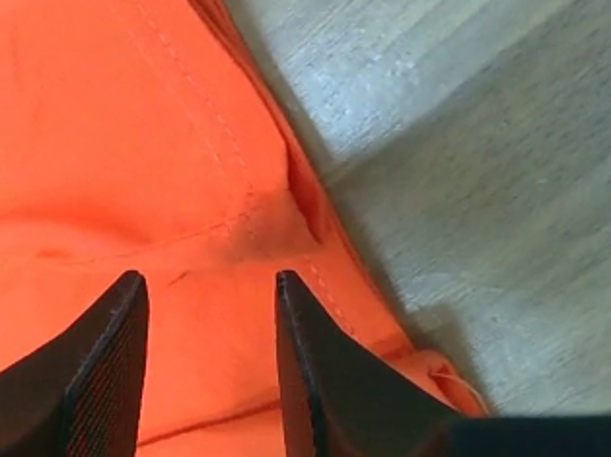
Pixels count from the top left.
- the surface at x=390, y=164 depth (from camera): 16.9 cm.
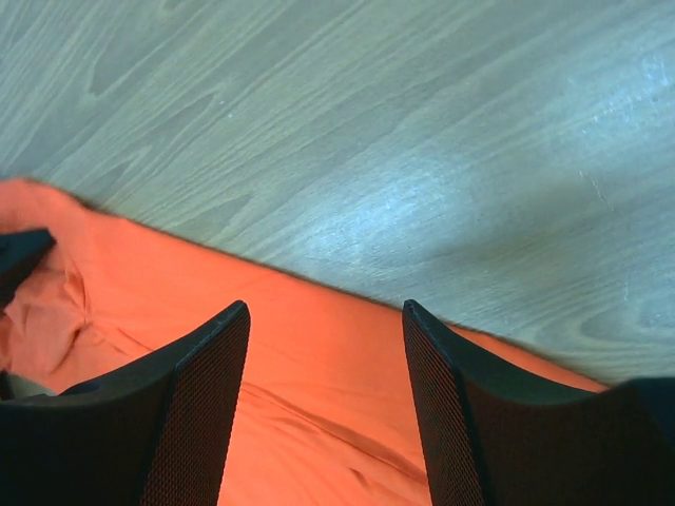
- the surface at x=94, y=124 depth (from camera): 34.4 cm.
